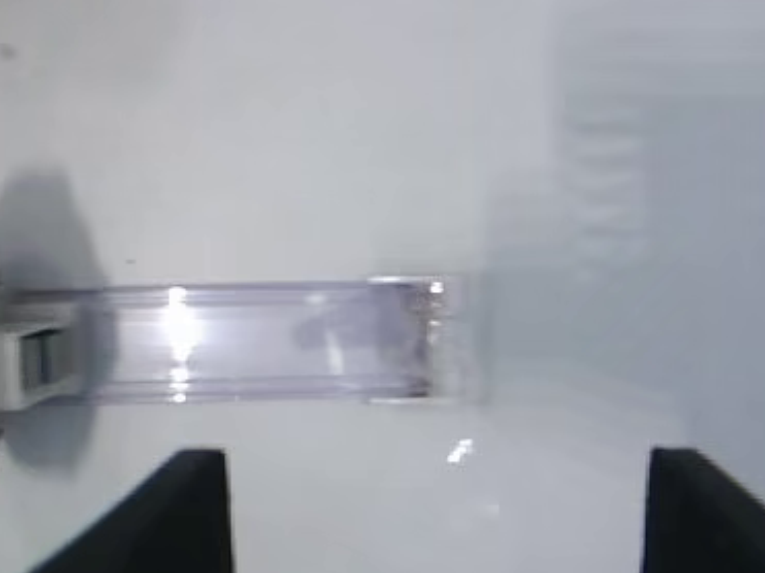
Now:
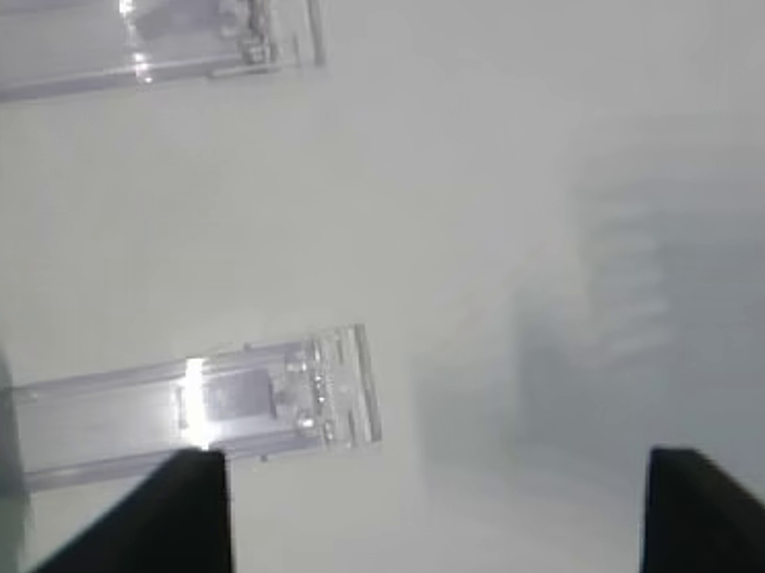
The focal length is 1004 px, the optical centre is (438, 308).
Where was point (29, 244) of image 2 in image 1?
hidden
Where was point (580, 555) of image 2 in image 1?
out of view
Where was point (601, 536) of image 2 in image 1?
out of view
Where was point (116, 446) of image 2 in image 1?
out of view
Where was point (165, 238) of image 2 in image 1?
[301, 567]
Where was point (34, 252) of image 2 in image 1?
hidden
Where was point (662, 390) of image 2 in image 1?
out of view
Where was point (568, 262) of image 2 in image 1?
out of view
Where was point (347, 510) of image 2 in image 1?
out of view
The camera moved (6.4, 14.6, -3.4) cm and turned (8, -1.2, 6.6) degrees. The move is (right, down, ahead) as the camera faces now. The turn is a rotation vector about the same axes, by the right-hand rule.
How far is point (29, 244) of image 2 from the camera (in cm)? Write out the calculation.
Match in image 1: hidden, so can't triangulate
Depth by eye ≈ 32.5 cm
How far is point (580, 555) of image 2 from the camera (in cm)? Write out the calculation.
Match in image 1: out of view, so can't triangulate
Depth by eye ≈ 32.0 cm
